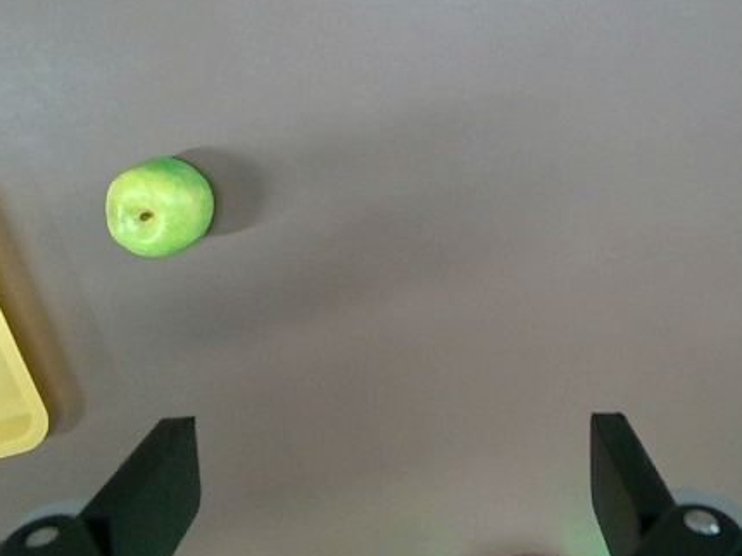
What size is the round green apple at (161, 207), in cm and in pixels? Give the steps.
Real size ≈ 8.1 cm
Endpoints: (106, 207), (213, 207)
Apparent size = 213 - 106 = 107 px
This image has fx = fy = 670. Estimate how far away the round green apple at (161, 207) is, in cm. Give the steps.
Distance = focal length * real size / apparent size = 670 * 8.1 / 107 = 50.7 cm
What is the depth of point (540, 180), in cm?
58.6
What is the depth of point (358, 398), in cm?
63.6
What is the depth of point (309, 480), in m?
0.658
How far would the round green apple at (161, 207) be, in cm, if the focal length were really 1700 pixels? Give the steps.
Distance = focal length * real size / apparent size = 1700 * 8.1 / 107 = 128.7 cm
